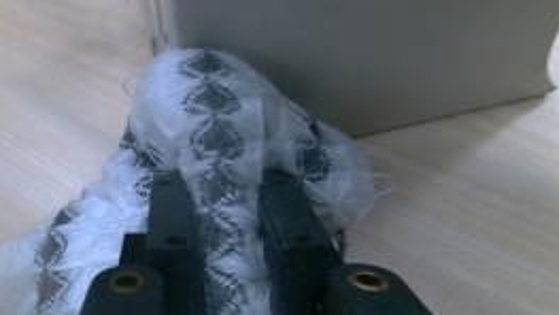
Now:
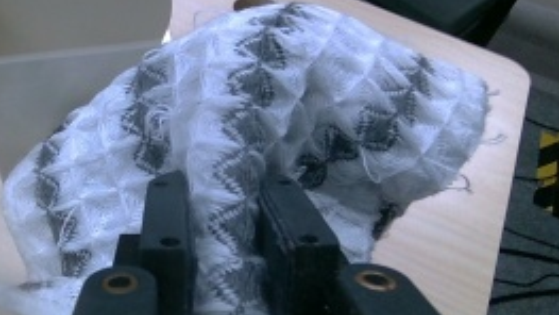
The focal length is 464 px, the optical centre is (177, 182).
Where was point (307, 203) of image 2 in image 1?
on the gripper
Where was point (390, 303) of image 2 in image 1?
on the gripper
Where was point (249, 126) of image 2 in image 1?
moved
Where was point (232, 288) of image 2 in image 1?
moved
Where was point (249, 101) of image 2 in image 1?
moved
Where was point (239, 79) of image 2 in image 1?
moved
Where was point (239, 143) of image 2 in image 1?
moved
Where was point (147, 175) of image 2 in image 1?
moved
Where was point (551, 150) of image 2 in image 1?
out of view
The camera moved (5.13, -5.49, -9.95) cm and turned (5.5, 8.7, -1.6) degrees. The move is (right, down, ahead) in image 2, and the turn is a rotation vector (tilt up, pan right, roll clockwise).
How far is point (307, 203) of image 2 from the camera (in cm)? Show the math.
In image 1: it moves with the camera, so can't triangulate
Estimated depth ≈ 8.6 cm
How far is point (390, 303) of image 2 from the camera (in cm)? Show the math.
In image 1: it moves with the camera, so can't triangulate
Estimated depth ≈ 6.4 cm
